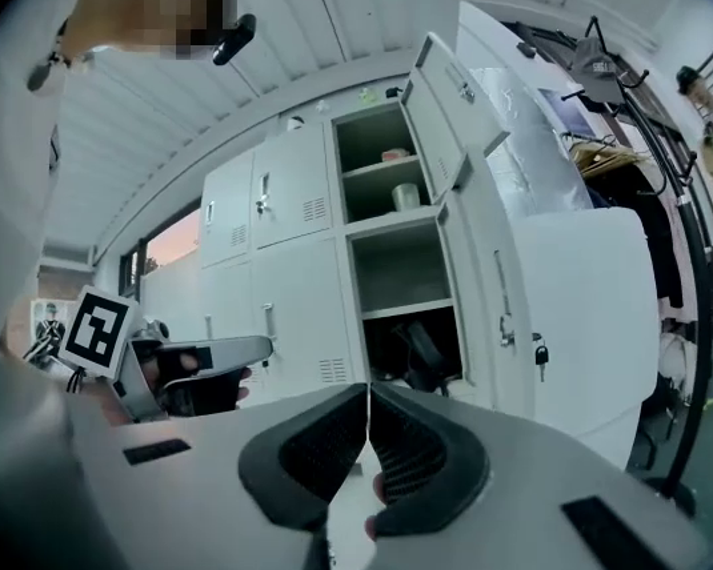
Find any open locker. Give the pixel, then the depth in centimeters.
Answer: (343, 233), 52.9 centimetres
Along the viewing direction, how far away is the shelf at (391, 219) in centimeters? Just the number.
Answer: 50.1
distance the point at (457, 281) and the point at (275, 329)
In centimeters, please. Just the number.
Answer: 49.9
